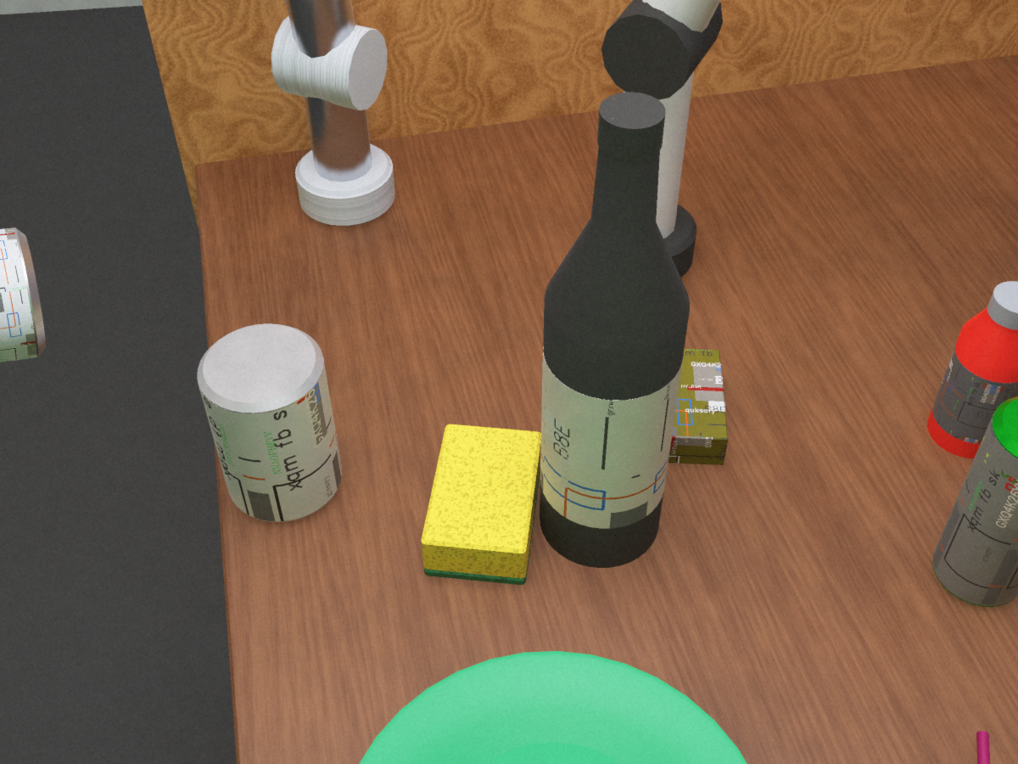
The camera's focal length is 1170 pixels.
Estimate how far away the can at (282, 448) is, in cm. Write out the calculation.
True span: about 12.5 cm
Endpoints: (248, 326), (302, 517)
Apparent span = sqrt((302 - 248)^2 + (517 - 326)^2) = 198 px
Depth = focal length * true span / apparent span = 1170 * 12.5 / 198 = 73.9 cm
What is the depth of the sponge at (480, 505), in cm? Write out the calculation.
True span: about 9.9 cm
Endpoints: (471, 579), (491, 428)
Apparent span = sqrt((491 - 471)^2 + (579 - 428)^2) = 152 px
Depth = focal length * true span / apparent span = 1170 * 9.9 / 152 = 76.2 cm
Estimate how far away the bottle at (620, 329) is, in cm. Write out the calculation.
True span: about 7.3 cm
Endpoints: (544, 328), (686, 331)
Apparent span = sqrt((686 - 544)^2 + (331 - 328)^2) = 142 px
Depth = focal length * true span / apparent span = 1170 * 7.3 / 142 = 60.1 cm
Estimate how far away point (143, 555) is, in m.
1.679
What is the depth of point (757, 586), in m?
0.708
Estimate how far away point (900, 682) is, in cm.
66.2
